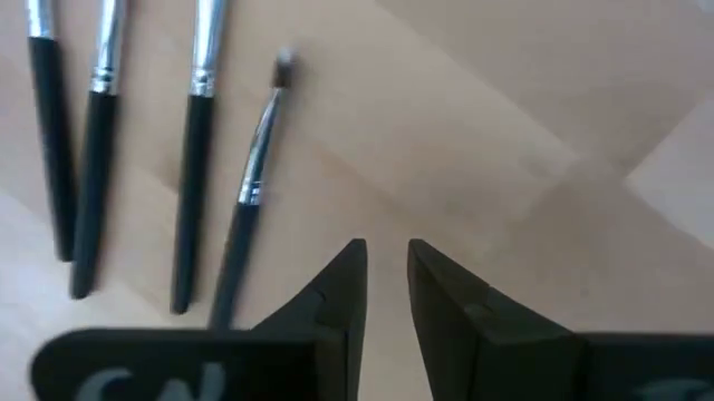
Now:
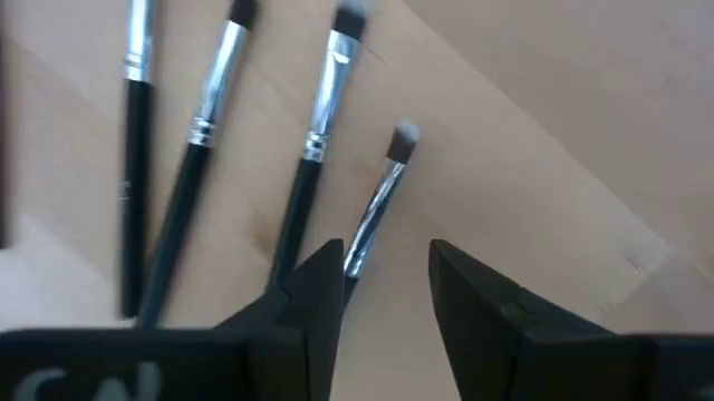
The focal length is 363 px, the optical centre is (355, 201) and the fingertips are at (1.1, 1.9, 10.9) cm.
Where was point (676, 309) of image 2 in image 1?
[582, 211]
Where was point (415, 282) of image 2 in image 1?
[323, 211]
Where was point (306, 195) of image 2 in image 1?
[202, 130]
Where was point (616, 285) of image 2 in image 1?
[524, 195]
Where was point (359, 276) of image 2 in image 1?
[258, 204]
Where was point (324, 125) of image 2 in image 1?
[207, 60]
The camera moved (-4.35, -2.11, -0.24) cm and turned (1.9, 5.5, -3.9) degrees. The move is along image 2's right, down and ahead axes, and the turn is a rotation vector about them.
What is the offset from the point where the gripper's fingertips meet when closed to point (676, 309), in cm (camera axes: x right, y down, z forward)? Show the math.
In image 1: (582, 211)
Lens distortion: small
With the camera's turn undone = (582, 211) rotated by (-1.9, -5.5, 3.9) degrees = (535, 236)
Disparity in x = 535 − 676 = -141 px
Pixels from centre = 535 − 355 = 180 px
Depth = (focal length × move right − pixels from centre × move ahead) ÷ disparity = (363 × (-4.35) − 180 × (-0.24)) ÷ (-141) = (-1579.05 − (-43.2)) ÷ (-141) = -1535.85 ÷ (-141) = 10.9 cm
Right of the camera ≈ 9.8 cm
Down from the camera ≈ 3.3 cm
Offset = (right, down, depth) − fingertips = (9.8, 3.3, 10.9) − (1.1, 1.9, 10.9) = (8.7, 1.4, 0.0) cm
If I closed now, would that point be between the fingertips? no
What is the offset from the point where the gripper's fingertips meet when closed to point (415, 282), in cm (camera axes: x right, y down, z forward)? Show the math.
In image 1: (323, 211)
Lens distortion: small
With the camera's turn undone = (323, 211) rotated by (-1.9, -5.5, 3.9) degrees = (286, 220)
Disparity in x = 286 − 415 = -129 px
Pixels from centre = 286 − 355 = -69 px
Depth = (focal length × move right − pixels from centre × move ahead) ÷ disparity = (363 × (-4.35) − (-69) × (-0.24)) ÷ (-129) = (-1579.05 − 16.56) ÷ (-129) = -1595.61 ÷ (-129) = 12.4 cm
Right of the camera = (x − centre x) × depth ÷ focal length = (415 − 355) × 12.4 ÷ 363 = 2.0 cm
Down from the camera = (y − centre y) × depth ÷ focal length = (282 − 201) × 12.4 ÷ 363 = 2.8 cm
Offset = (right, down, depth) − fingertips = (2.0, 2.8, 12.4) − (1.1, 1.9, 10.9) = (0.9, 0.9, 1.5) cm
If I closed now, would that point be between the fingertips? maybe
